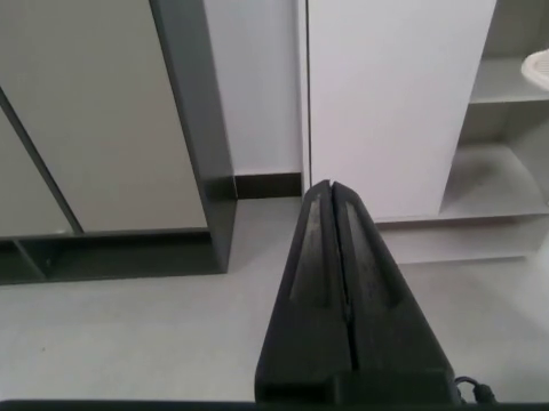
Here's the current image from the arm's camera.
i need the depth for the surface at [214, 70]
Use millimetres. 752
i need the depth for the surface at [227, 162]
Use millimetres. 829
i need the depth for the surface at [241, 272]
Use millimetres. 765
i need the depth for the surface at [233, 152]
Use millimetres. 877
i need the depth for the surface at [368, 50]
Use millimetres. 477
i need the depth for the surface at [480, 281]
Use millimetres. 706
